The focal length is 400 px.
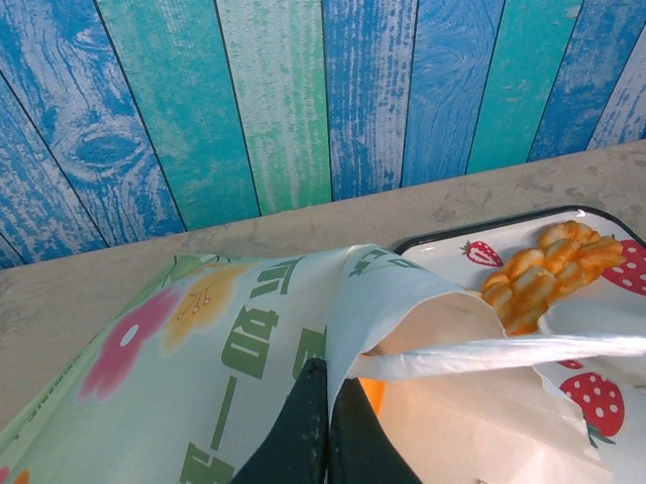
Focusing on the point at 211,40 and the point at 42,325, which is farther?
the point at 42,325

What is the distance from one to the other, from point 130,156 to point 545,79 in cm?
48.6

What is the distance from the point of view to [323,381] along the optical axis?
7.9 cm

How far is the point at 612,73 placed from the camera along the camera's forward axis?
1.593ft

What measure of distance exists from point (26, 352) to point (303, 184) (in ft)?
1.095

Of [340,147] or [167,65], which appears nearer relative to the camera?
[167,65]

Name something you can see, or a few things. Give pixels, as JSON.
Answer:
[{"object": "small white paper bag", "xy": [232, 352]}]

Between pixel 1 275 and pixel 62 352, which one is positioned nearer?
pixel 62 352

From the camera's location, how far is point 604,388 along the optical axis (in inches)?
12.52

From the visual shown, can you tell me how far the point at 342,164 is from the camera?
0.484 meters

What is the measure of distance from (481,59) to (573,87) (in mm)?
147

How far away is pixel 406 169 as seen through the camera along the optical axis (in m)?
0.513

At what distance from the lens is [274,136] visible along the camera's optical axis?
43.8 centimetres

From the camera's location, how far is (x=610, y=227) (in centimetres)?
41.9

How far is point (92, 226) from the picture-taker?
0.457 m

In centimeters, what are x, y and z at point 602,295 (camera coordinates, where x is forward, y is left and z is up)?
(37.5, -26.7, -5.1)

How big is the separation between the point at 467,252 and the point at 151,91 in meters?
0.357

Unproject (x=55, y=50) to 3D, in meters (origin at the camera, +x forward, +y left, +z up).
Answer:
(0.333, 0.231, 0.164)
